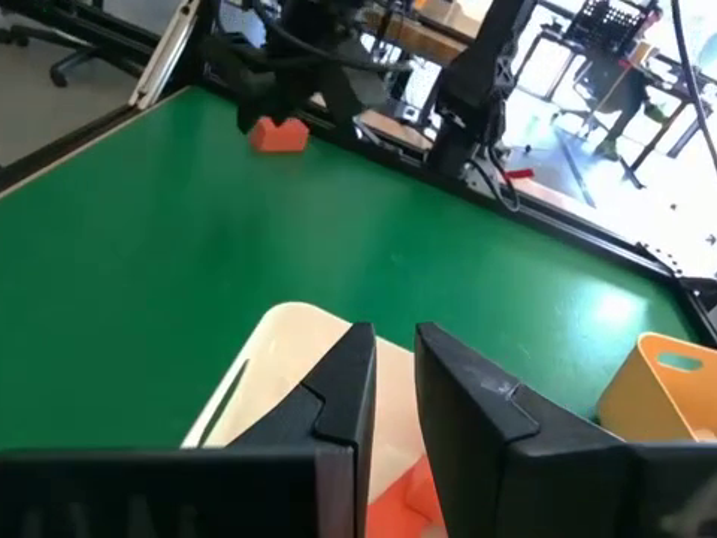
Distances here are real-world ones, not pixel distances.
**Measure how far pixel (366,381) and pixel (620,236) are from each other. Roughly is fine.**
About 73 centimetres.

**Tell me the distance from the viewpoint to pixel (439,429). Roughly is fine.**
About 9 centimetres.

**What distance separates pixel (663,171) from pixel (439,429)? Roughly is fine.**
About 447 centimetres.

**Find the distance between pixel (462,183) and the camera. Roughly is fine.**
About 64 centimetres.

